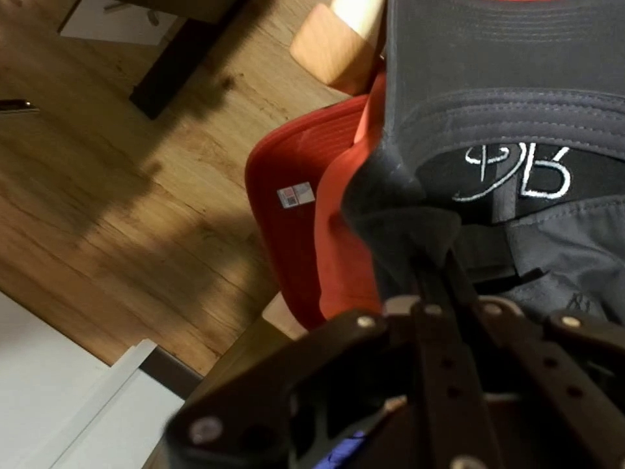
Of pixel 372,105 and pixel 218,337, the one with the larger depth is pixel 218,337.
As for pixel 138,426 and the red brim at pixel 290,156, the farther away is pixel 138,426.
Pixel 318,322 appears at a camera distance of 36 cm.
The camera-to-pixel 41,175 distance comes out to 129 cm.
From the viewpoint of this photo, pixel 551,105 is 20 cm away.
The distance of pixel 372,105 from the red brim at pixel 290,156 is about 7 cm.
